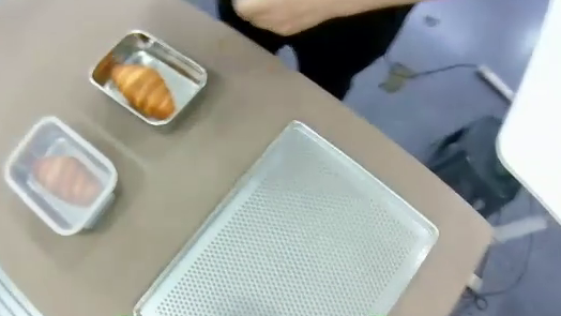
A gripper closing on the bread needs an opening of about 6.9 cm.
